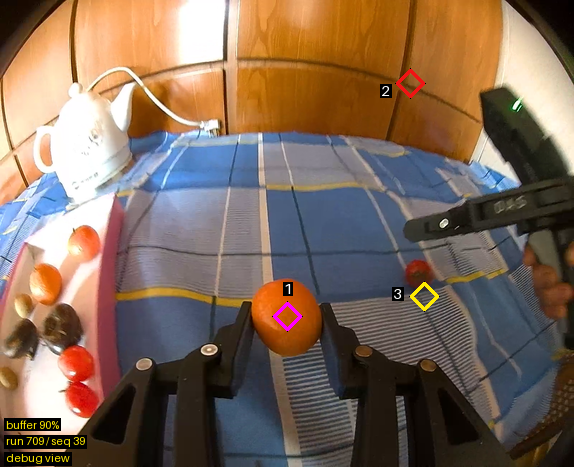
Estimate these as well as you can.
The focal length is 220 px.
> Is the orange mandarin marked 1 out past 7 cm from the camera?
yes
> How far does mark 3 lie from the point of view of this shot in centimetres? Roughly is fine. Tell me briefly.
Along the camera's viewing axis, mark 3 is 17 cm out.
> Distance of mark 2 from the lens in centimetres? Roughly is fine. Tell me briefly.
The estimated depth of mark 2 from the camera is 35 cm.
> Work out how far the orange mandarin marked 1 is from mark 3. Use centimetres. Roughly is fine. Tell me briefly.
Taking depth into account, the orange mandarin marked 1 and mark 3 are 15 cm apart.
